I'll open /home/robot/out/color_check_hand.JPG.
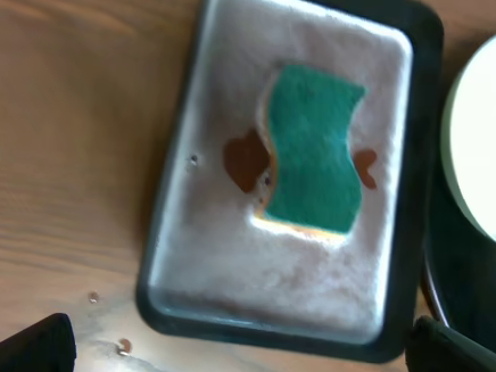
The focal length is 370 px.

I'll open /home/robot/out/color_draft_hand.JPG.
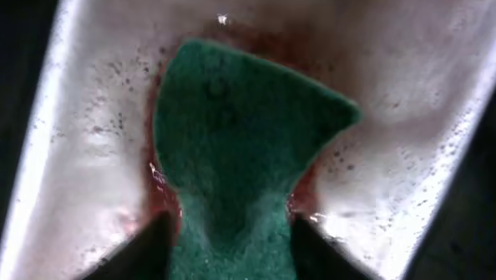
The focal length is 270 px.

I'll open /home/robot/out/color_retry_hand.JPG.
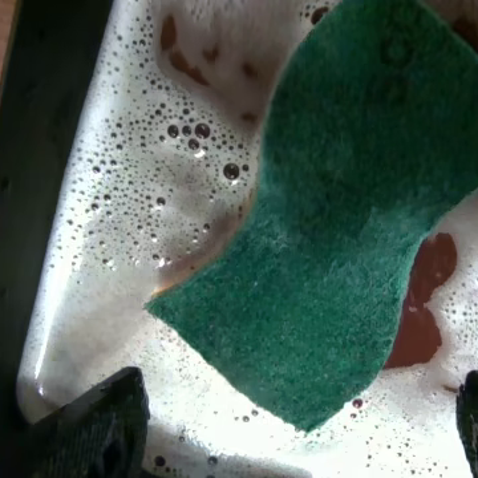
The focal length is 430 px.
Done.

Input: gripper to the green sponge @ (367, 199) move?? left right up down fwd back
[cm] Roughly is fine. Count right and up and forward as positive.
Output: 2, 3, 4
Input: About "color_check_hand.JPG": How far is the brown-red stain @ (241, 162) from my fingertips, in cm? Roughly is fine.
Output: 19
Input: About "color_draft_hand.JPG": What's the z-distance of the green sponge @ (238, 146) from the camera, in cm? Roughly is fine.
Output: 9
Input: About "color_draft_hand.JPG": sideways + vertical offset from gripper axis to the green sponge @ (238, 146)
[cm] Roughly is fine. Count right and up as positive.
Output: 0, 3
